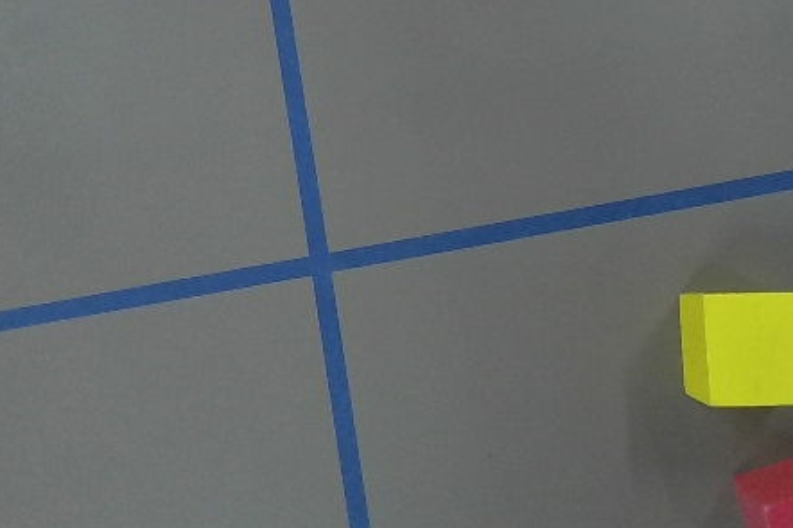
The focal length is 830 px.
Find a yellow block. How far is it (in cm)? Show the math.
Location: (750, 349)
Endpoints: (749, 294), (751, 405)
Apparent size = sqrt((751 - 749)**2 + (405 - 294)**2) = 111 px
Actual size ~ 4.8 cm
Distance = focal length * actual size / apparent size = 830 * 4.8 / 111 = 35.9 cm
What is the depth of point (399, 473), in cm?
41.6
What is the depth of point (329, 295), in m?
0.426
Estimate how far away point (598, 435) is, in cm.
41.6
